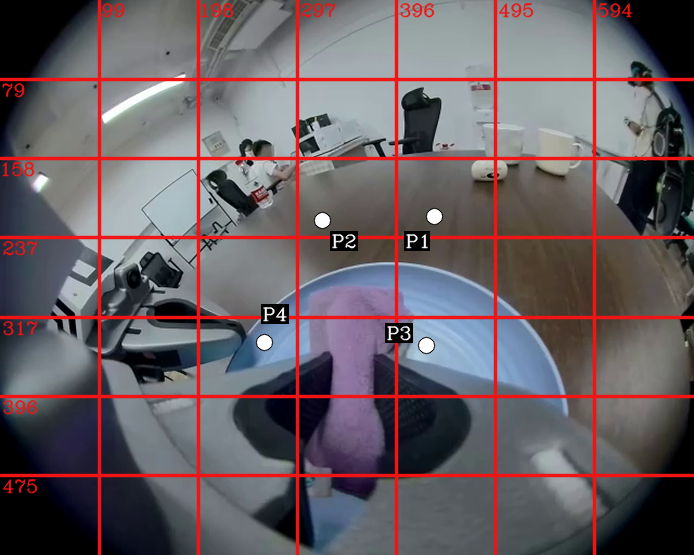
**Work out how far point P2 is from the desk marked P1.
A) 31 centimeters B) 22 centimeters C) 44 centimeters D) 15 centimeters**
B)

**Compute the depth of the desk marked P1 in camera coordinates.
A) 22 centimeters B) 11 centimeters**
A)

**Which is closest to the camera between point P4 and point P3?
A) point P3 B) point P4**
A)

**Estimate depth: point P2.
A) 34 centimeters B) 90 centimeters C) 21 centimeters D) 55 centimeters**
A)

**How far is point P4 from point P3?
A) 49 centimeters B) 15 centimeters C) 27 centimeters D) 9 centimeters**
B)

